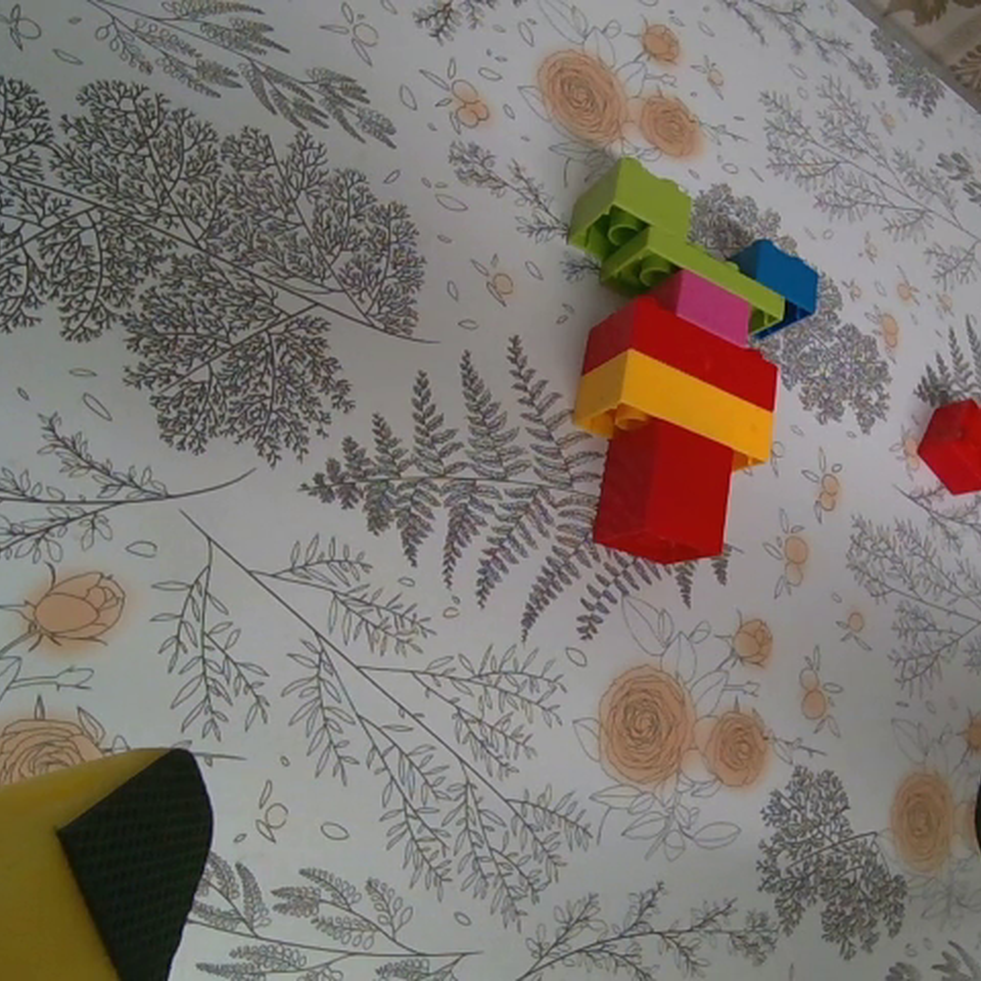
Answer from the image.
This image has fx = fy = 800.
Side of the green brick seen at 630,203 the gripper is on (as seen in the image): left
Relative to the gripper, the magenta brick seen at 693,297 is on the right.
